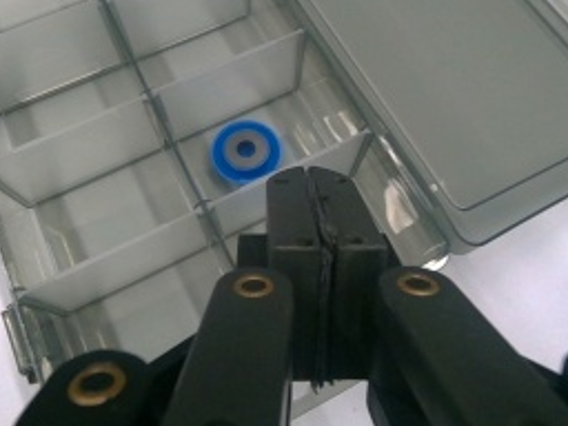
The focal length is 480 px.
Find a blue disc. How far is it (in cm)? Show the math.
Pixel: (245, 147)
Opposite edges: (213, 164), (276, 137)
Size in pixels = sqrt((276 - 213)^2 + (164 - 137)^2) = 69 px
True size ≈ 2.9 cm
Depth = focal length * true size / size in pixels = 480 * 2.9 / 69 = 20.2 cm
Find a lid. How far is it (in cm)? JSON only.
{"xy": [518, 100], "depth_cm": 22.1}
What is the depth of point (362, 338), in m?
0.077
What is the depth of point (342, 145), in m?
0.168
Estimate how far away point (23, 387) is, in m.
0.174
